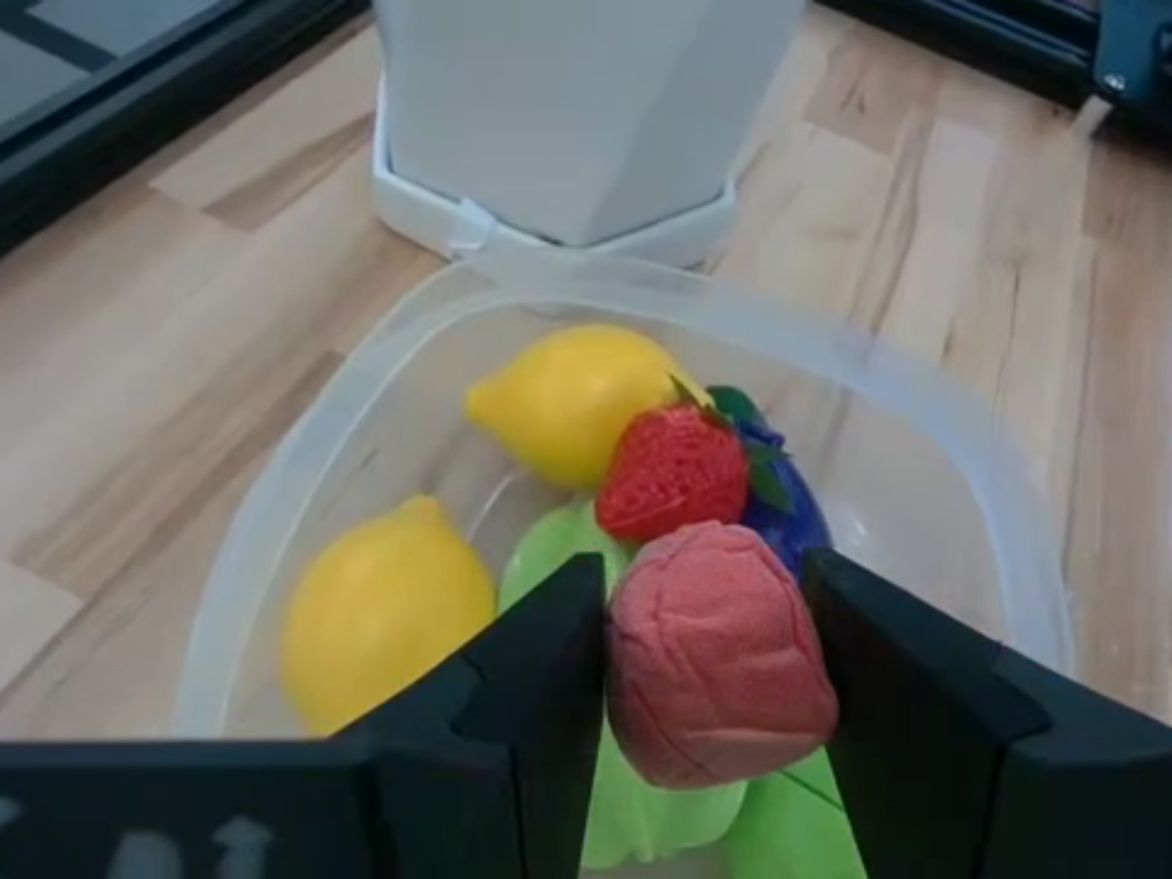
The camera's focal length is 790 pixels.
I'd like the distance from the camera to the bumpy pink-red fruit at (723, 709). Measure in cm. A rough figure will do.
about 8 centimetres

